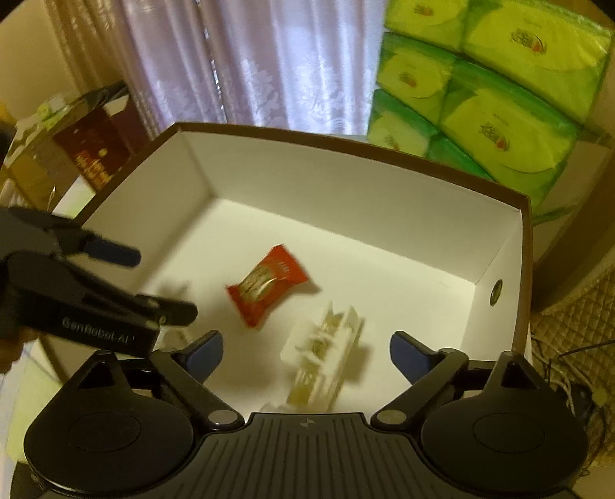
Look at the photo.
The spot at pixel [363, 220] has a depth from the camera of 24 cm.
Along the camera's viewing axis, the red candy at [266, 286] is 23 cm out.
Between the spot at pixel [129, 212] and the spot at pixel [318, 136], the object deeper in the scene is the spot at pixel [129, 212].
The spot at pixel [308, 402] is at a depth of 18 cm.
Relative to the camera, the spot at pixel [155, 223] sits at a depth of 28 cm.
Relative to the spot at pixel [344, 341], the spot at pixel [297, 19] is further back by 58 cm.
